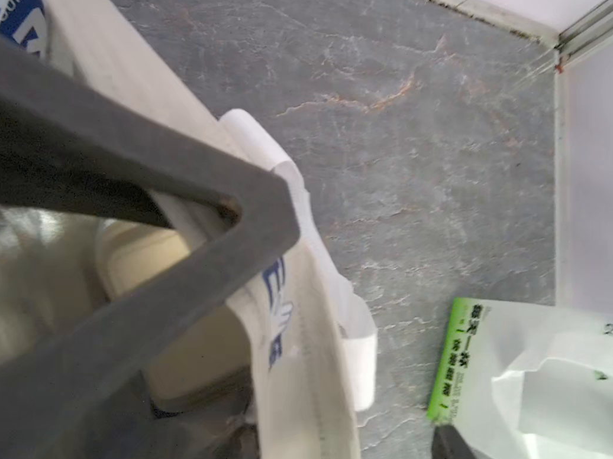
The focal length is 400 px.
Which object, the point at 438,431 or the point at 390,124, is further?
the point at 390,124

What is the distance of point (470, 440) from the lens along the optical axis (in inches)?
13.13

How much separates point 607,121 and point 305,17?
42.4cm

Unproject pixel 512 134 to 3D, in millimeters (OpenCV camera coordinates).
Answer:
(269, -115, 492)

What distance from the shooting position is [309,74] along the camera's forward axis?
17.06 inches

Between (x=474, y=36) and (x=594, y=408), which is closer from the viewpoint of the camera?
(x=594, y=408)

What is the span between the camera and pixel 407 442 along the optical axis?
0.404 m

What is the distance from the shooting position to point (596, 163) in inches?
20.12

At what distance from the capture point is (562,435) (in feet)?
0.774

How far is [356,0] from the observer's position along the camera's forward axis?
1.513 feet

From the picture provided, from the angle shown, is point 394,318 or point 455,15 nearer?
point 394,318

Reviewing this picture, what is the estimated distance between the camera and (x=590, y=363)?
0.743 feet

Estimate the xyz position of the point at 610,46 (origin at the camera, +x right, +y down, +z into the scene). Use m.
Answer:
(0.420, -0.235, 0.508)

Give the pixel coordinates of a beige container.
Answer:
(200, 364)

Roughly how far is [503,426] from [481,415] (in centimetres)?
3.0

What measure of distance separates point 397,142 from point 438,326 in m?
0.200

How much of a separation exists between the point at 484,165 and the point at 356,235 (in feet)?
0.632

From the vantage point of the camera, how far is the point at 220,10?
41.9cm
